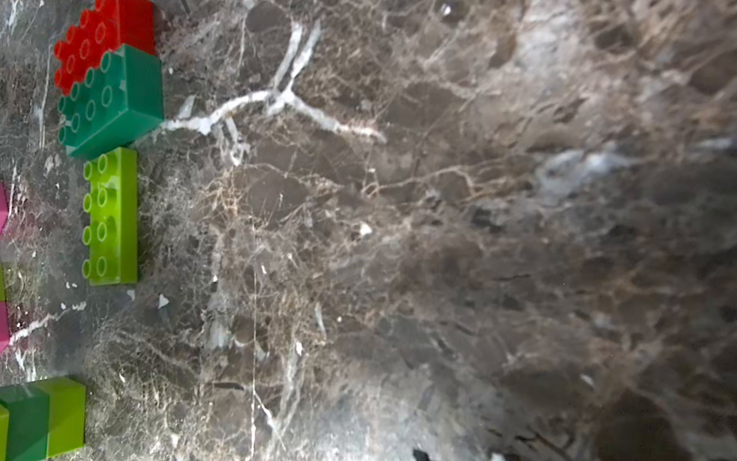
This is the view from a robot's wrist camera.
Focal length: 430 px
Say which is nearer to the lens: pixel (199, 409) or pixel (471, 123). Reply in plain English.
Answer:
Pixel (471, 123), I think.
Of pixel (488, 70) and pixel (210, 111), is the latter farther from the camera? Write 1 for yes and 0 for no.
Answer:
1
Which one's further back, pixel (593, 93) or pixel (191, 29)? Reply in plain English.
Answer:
It's pixel (191, 29).
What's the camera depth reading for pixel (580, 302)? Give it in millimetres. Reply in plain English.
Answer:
Roughly 105 mm.
